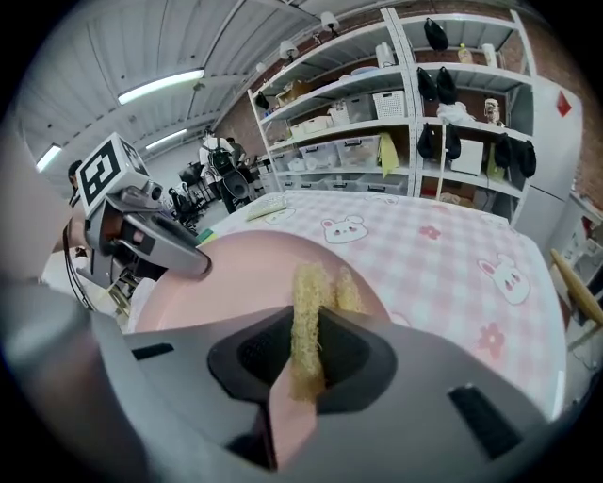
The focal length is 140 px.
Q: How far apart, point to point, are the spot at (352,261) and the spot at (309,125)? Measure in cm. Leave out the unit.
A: 169.2
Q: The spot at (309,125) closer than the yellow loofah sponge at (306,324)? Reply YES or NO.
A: NO
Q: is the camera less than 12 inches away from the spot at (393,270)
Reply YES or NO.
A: YES
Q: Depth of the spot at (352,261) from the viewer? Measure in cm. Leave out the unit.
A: 18.3
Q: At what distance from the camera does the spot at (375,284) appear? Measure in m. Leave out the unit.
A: 0.148
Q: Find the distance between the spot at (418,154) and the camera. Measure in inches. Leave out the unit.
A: 33.9
